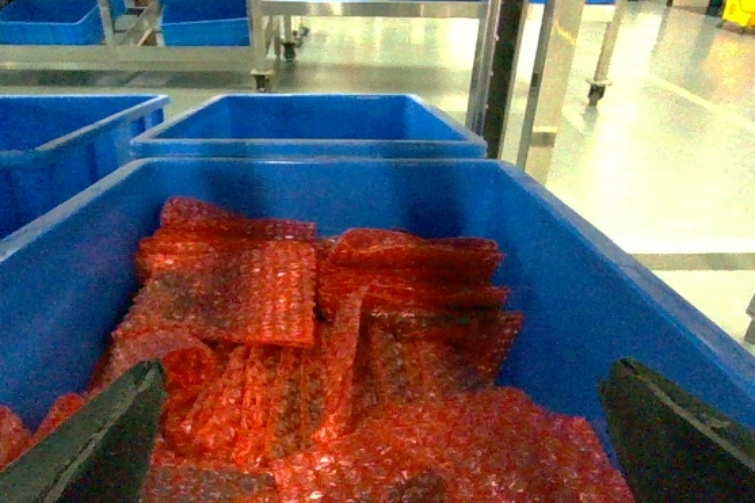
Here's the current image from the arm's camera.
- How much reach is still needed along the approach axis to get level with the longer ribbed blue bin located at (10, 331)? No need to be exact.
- 15 cm
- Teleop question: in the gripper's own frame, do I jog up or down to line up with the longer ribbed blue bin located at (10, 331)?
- down
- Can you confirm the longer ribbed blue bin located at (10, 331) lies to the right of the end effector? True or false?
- false
